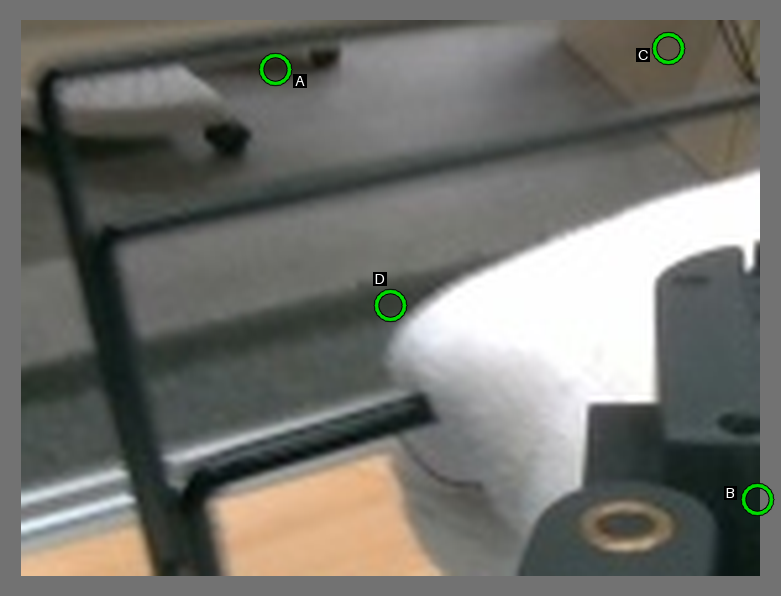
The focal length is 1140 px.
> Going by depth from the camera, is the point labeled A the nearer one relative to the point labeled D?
no
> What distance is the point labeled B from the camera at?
~0.08 m
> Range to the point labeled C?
~1.87 m
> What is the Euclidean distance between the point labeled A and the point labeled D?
~0.71 m
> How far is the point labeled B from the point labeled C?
~1.90 m
